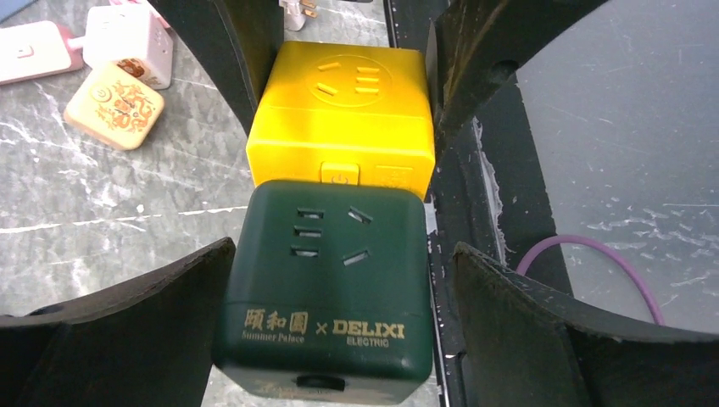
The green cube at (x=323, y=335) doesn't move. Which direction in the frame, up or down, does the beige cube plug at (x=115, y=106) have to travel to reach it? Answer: down
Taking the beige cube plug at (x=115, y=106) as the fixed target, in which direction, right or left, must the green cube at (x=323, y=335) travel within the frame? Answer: left
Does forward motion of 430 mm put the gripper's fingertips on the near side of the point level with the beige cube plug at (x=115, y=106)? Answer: nope
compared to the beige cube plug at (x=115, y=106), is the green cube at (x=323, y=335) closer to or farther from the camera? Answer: closer
